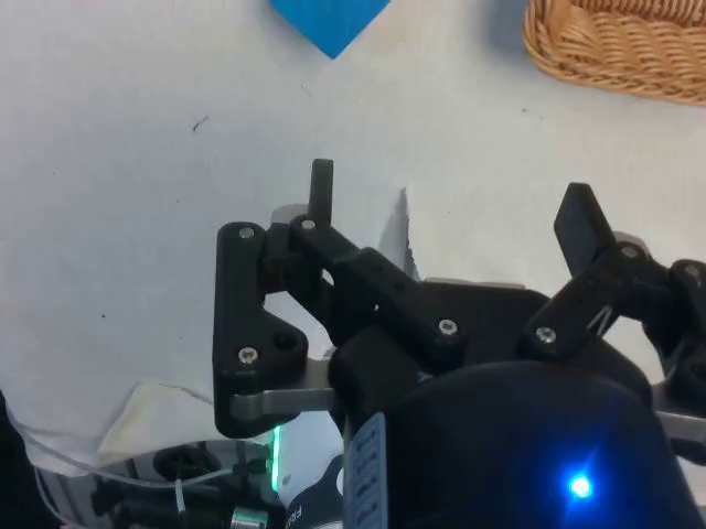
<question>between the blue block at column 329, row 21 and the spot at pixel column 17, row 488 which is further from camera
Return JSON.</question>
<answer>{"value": "spot at pixel column 17, row 488"}</answer>
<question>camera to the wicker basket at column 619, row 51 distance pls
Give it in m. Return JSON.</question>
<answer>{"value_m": 0.398}</answer>
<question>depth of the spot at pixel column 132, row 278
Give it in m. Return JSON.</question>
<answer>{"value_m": 0.562}</answer>
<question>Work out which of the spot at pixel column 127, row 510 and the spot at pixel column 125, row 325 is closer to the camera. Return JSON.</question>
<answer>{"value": "spot at pixel column 125, row 325"}</answer>
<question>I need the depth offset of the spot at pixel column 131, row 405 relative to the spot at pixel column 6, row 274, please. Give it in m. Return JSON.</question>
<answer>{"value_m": 0.098}</answer>
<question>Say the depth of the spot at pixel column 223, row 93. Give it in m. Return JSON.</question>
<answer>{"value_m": 0.456}</answer>
